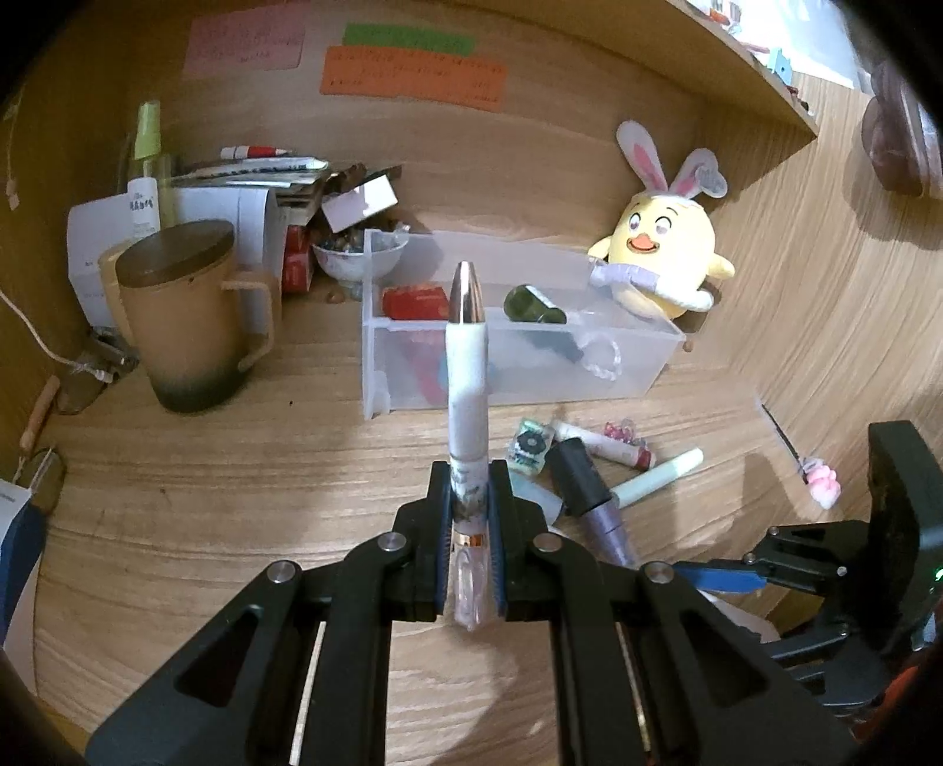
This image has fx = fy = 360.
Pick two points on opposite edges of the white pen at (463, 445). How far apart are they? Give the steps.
Actual size ≈ 1.1 cm
Endpoints: (449, 445), (488, 445)
Apparent size = 488 - 449 = 39 px
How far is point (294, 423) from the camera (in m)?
0.223
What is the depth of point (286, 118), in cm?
28.3
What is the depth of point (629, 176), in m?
0.435
